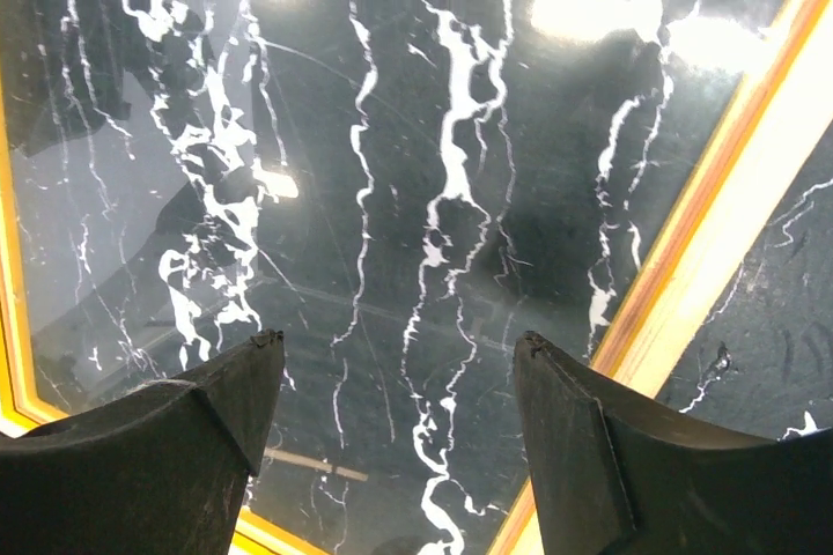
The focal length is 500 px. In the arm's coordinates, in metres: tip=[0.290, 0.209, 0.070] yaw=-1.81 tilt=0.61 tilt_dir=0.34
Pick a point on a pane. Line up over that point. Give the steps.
Pane: at (248, 133)
Going straight down, the gripper lands at: (450, 278)
Error right in the image ≈ -0.086 m
Error up in the image ≈ 0.053 m
Image right, in the arm's axes = (cos(yaw), sin(yaw)) = (cos(-1.81), sin(-1.81)) = (-0.237, -0.972)
Image up, in the arm's axes = (-sin(yaw), cos(yaw)) = (0.972, -0.237)
Move = error right × image right + error up × image up = -0.086 × (-0.237, -0.972) + 0.053 × (0.972, -0.237) = (0.072, 0.071) m
Target = tip + move = (0.290, 0.209) + (0.072, 0.071) = (0.362, 0.280) m
Length of the move = √(0.072² + 0.071²) = 0.101 m
Lined up before the move (within 0.02 m)? 0.101 ≥ 0.02, so no
